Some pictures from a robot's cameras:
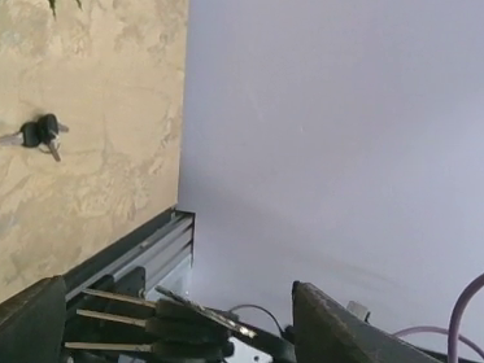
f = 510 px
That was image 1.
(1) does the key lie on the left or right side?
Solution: Left.
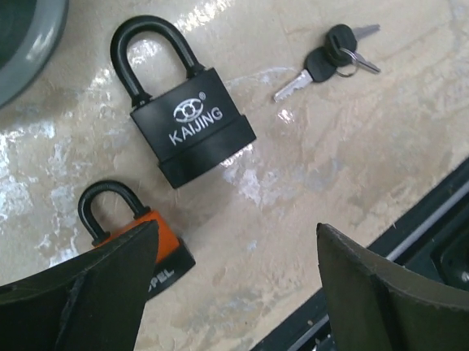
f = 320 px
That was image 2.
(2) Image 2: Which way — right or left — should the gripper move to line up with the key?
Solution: Right.
